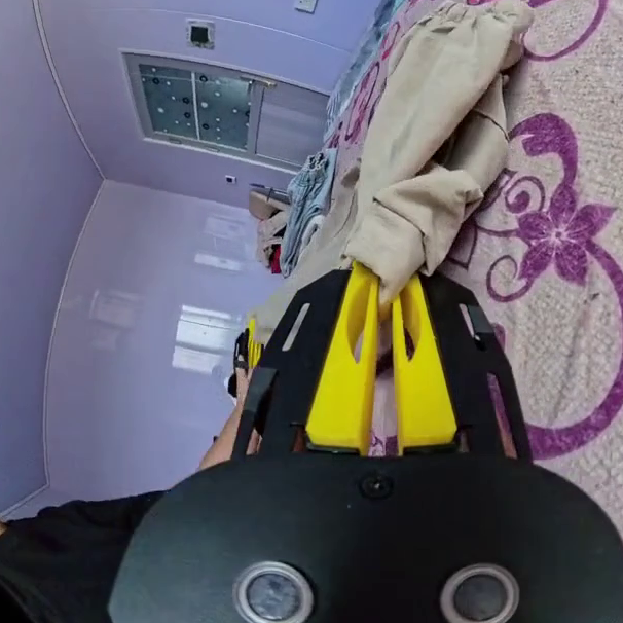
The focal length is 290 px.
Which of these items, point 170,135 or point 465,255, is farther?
point 170,135

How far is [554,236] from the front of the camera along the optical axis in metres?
0.124

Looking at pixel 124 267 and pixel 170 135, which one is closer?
pixel 170 135

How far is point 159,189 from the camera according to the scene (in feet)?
9.041

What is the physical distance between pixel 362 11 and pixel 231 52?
29.91 inches

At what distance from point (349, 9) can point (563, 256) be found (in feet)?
4.907

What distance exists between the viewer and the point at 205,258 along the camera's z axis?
110.71 inches

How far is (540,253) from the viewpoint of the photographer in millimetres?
134

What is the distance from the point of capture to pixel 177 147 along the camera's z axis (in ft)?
6.790

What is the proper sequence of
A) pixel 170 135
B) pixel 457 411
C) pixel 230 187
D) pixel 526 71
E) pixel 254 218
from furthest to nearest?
pixel 254 218, pixel 230 187, pixel 170 135, pixel 526 71, pixel 457 411

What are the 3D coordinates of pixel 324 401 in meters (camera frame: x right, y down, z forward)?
(0.003, 0.023, 0.073)

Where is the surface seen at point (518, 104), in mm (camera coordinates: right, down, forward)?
(150, -155, 142)

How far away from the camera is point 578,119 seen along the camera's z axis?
0.095 meters

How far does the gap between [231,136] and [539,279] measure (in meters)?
2.303

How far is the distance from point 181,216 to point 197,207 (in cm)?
19.7

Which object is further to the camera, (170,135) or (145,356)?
(145,356)

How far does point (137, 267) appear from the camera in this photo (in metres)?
2.651

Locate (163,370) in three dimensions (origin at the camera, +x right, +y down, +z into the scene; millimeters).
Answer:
(-1374, 566, 2572)

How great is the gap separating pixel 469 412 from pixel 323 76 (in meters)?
1.771

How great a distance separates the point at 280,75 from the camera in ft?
4.300

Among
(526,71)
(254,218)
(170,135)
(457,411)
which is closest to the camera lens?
(457,411)

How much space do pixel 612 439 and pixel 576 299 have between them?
0.243 feet

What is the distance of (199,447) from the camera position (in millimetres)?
2505
